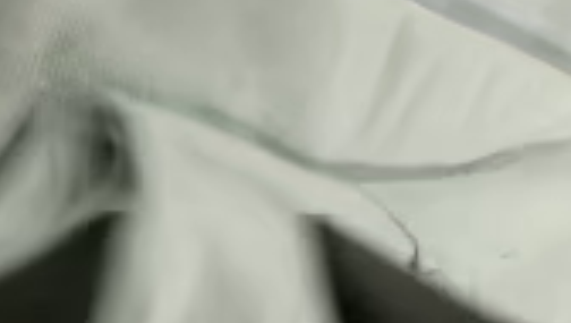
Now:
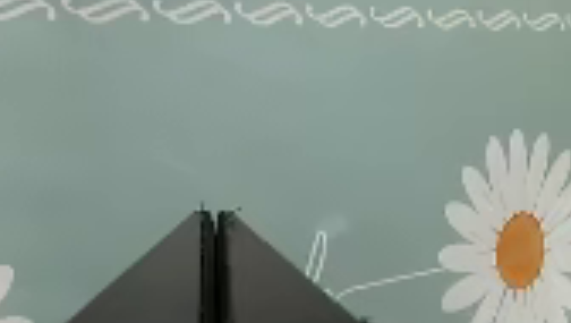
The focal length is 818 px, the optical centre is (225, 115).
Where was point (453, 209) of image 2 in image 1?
out of view
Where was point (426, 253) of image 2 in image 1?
out of view
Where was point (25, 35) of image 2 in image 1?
out of view
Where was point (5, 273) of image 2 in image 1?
out of view
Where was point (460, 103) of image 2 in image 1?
out of view
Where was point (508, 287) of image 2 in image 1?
out of view
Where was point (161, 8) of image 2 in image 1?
out of view
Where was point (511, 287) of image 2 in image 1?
out of view
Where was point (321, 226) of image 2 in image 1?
out of view
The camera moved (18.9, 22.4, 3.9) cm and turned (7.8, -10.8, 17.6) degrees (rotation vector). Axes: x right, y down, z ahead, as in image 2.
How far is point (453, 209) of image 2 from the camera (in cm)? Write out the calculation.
In image 1: out of view, so can't triangulate
Estimated depth ≈ 38.0 cm
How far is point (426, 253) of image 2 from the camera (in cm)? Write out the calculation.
In image 1: out of view, so can't triangulate
Estimated depth ≈ 36.9 cm
